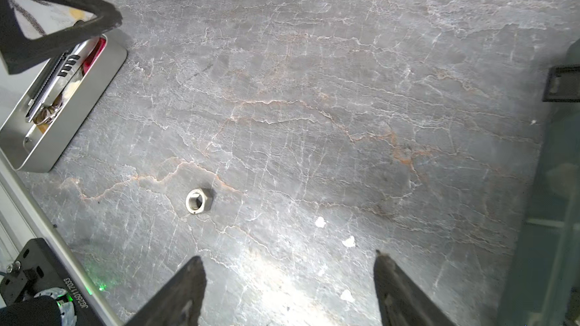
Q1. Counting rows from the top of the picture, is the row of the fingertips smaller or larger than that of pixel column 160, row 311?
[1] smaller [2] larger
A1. [1]

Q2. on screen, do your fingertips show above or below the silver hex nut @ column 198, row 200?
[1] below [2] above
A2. [1]

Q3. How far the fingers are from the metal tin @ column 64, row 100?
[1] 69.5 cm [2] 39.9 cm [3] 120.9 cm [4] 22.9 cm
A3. [2]

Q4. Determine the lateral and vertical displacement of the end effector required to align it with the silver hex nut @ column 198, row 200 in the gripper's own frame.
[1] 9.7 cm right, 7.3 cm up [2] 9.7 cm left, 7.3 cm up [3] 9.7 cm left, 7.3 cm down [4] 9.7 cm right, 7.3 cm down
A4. [3]

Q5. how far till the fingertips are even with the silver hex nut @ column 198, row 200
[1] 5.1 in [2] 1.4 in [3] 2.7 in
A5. [1]

